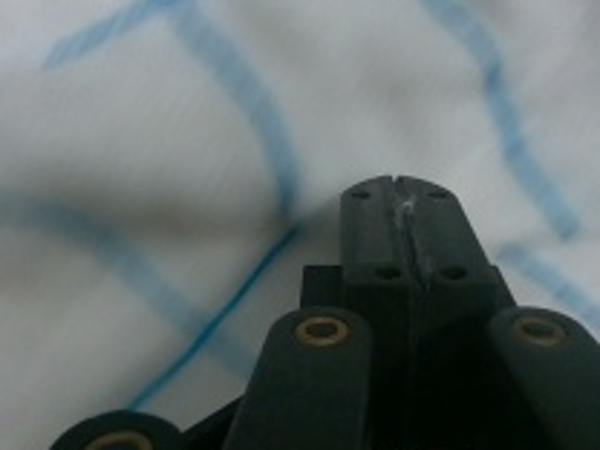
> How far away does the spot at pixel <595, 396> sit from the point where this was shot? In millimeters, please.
60 mm
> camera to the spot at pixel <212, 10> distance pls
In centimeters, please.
13.4 cm
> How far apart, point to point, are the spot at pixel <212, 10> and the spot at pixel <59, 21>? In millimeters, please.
32 mm
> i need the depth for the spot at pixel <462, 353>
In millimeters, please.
78 mm
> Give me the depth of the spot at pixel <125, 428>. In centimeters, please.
6.3 cm
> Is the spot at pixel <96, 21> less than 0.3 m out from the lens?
Yes
